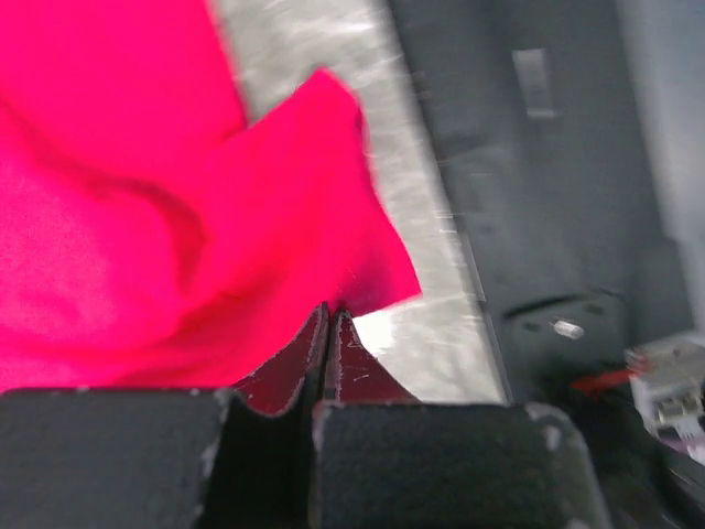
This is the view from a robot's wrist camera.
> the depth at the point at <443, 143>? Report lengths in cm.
Estimated at 26.0 cm.
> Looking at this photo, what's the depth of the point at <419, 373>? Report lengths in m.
Approximately 0.311 m.
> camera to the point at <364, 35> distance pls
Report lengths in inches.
Estimated at 9.8 in.
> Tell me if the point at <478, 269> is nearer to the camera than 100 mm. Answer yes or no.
No
